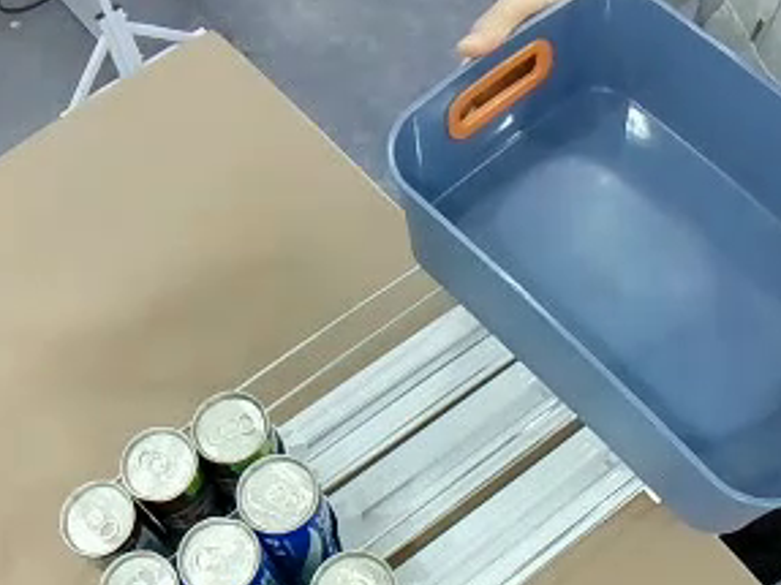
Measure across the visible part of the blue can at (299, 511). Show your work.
Actual size ≈ 4.6 cm
Edge pixels: (259, 539), (322, 496)
Size in pixels = √((322 - 259)² + (539 - 496)²) = 76 px
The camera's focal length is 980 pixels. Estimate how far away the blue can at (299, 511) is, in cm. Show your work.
Depth = focal length × actual size / size in pixels = 980 × 4.6 / 76 = 59.3 cm
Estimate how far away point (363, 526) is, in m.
0.724
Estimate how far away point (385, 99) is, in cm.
204.4
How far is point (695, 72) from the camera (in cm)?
53.8
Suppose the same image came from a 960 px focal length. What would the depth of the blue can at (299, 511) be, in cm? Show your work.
Depth = focal length × actual size / size in pixels = 960 × 4.6 / 76 = 58.1 cm
